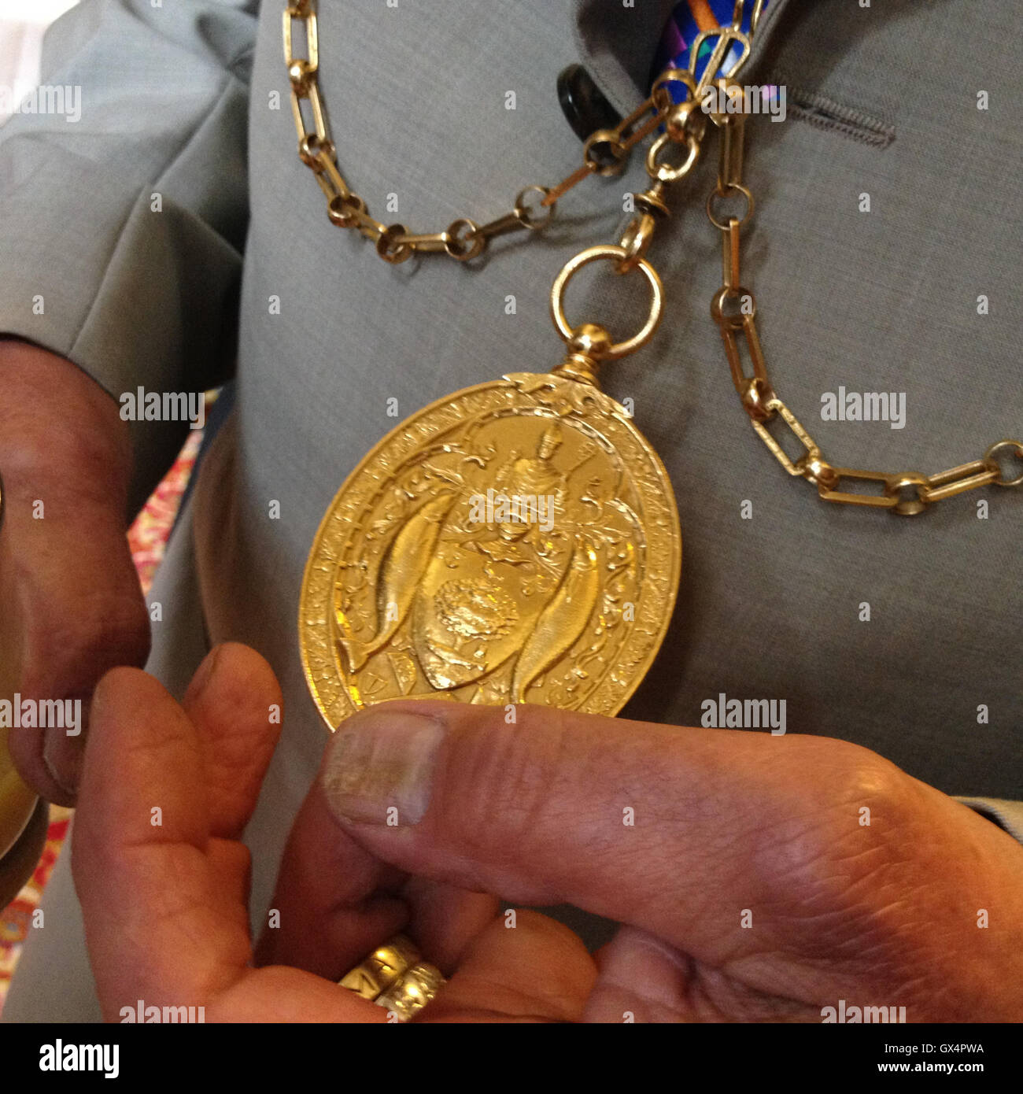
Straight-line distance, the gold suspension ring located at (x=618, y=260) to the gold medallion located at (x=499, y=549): 4.5cm.
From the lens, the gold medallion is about 19.5cm away.
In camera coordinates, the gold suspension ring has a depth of 18.7cm.
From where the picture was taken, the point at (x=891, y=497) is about 18.3cm away.
